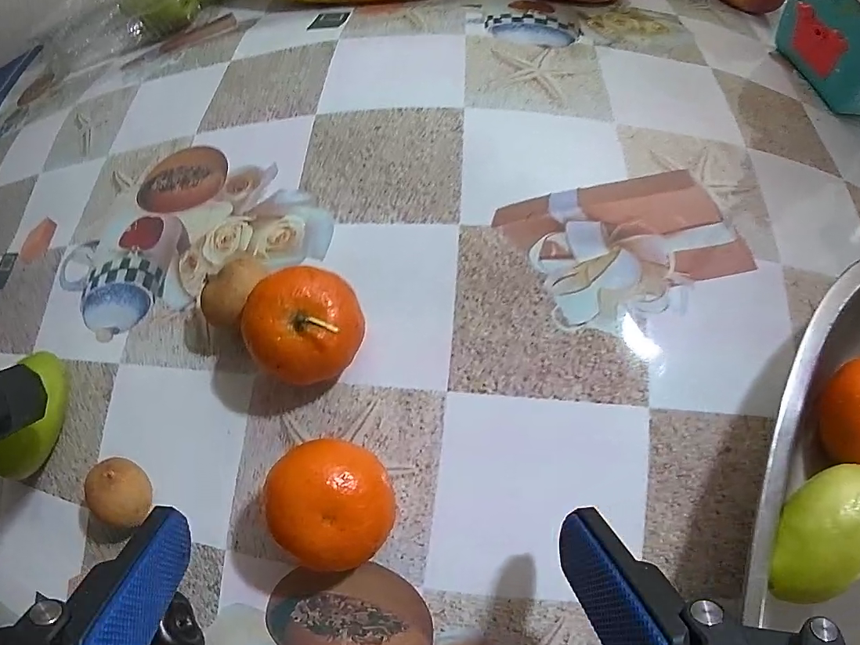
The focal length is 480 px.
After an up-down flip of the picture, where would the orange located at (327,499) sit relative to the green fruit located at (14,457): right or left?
Right.
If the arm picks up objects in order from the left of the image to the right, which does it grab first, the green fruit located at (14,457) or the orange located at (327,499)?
The green fruit.
